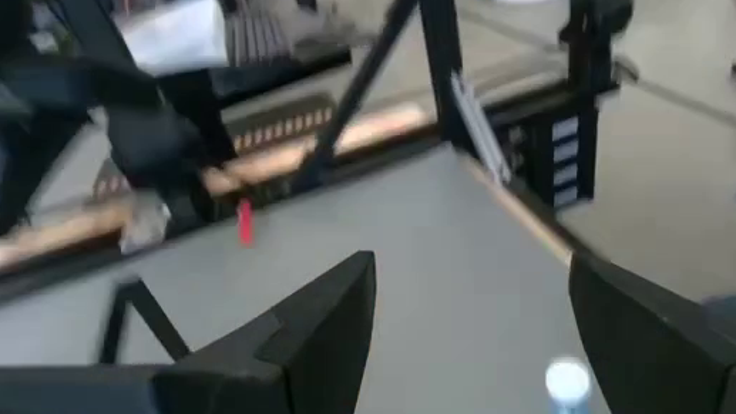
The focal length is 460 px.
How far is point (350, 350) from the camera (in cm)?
8.5
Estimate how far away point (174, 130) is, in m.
0.498
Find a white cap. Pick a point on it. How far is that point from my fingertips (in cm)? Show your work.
Where the fingertips would meet: pixel (475, 270), depth: about 11.0 cm
White cap: pixel (565, 373), depth: about 28.1 cm
Forward = object depth - fingertip depth = 28.1 - 11.0 = 17.1 cm
Right of the fingertips: about 7.2 cm
Down from the fingertips: about 9.3 cm
Straight-line distance = sqrt(forward^2 + right^2 + down^2) = sqrt(17.1^2 + 7.2^2 + 9.3^2) = 20.8 cm
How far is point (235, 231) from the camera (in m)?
0.571
